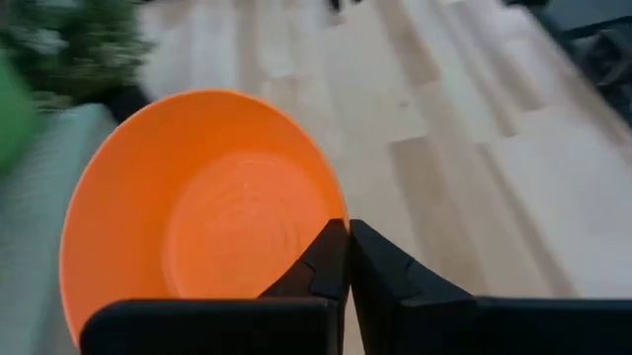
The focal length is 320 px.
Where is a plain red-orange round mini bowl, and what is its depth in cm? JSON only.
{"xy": [207, 196], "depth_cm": 14.8}
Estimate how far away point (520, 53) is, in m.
0.387
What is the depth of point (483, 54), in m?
0.396
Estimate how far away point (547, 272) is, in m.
0.265
